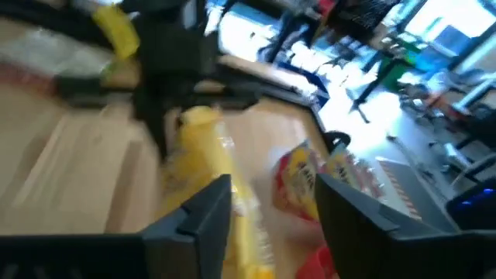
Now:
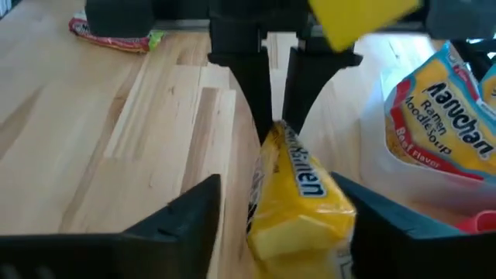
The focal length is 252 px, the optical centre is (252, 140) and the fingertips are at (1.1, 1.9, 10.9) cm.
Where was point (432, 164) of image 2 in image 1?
[297, 214]
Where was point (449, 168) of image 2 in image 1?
[306, 217]
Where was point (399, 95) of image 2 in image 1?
[281, 166]
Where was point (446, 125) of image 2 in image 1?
[305, 189]
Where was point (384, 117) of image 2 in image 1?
[271, 180]
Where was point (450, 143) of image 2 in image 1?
[307, 201]
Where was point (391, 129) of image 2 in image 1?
[275, 189]
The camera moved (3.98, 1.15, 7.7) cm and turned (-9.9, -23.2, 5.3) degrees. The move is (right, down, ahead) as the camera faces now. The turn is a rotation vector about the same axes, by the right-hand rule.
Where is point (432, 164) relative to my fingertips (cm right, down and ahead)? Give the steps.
In image 1: (297, 214)
Lens distortion: small, but the parallax is too slight for a reliable depth
Estimated depth ≈ 22.0 cm
Right of the camera = (x - centre x) * depth / focal length = (432 - 252) * 22.0 / 252 = 15.7 cm
Down from the camera = (y - centre y) * depth / focal length = (164 - 140) * 22.0 / 252 = 2.1 cm
Offset = (right, down, depth) - fingertips = (15.7, 2.1, 22.0) - (1.1, 1.9, 10.9) = (14.6, 0.2, 11.1) cm
Between the fingers? no
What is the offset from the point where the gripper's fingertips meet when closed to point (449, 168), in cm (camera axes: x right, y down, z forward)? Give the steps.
In image 1: (306, 217)
Lens distortion: small, but the parallax is too slight for a reliable depth
Estimated depth ≈ 21.0 cm
Right of the camera ≈ 16.6 cm
Down from the camera ≈ 2.4 cm
Offset = (right, down, depth) - fingertips = (16.6, 2.4, 21.0) - (1.1, 1.9, 10.9) = (15.5, 0.5, 10.1) cm
Between the fingers? no
